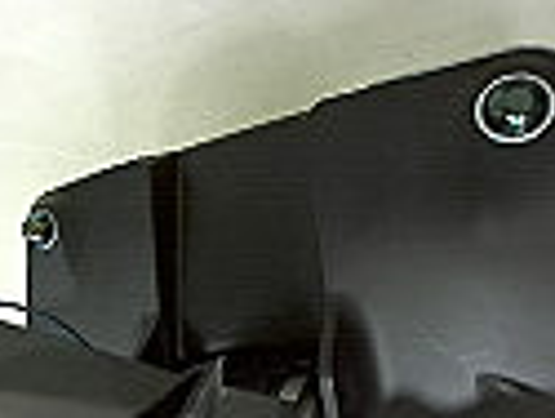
less depth (the spot at (170, 317) vs the spot at (428, 331)): spot at (428, 331)
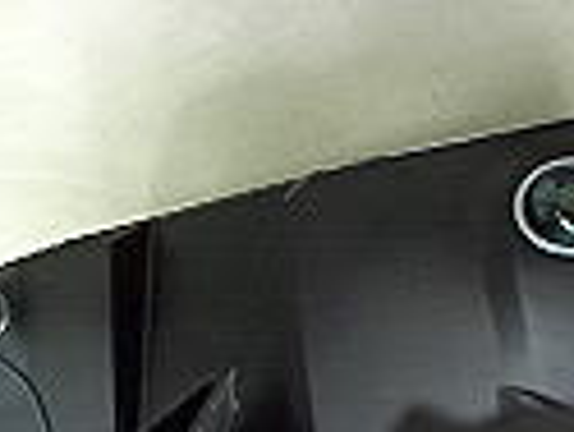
less depth (the spot at (34, 80) vs the spot at (52, 346)): spot at (52, 346)
